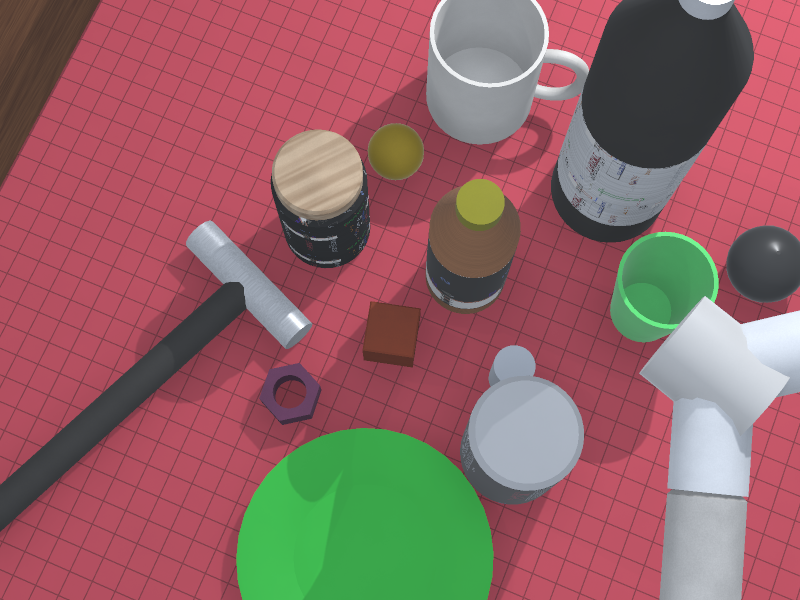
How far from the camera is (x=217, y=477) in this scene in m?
0.845

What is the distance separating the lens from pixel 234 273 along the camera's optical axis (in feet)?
2.810

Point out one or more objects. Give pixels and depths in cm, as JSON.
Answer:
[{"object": "ball", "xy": [395, 151], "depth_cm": 86.5}, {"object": "cylinder", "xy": [511, 364], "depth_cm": 81.9}]

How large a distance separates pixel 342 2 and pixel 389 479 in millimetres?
385

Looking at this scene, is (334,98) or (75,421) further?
(334,98)

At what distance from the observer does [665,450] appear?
0.851 m

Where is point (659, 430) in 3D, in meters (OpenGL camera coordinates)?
(0.190, -0.095, -0.854)

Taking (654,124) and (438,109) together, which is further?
(438,109)

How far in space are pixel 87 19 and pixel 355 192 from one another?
23.16 inches

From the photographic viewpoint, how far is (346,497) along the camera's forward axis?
83.7 centimetres

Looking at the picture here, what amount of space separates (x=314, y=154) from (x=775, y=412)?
0.386 meters

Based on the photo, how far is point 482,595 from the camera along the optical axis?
31.87 inches

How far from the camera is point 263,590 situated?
31.99 inches

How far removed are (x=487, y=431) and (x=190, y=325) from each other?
0.241 meters

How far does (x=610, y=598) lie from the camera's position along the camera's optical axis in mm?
824

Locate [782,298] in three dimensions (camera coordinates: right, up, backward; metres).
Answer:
(0.277, 0.001, -0.848)

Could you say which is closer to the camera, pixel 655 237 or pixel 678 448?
pixel 678 448

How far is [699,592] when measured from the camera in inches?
25.11
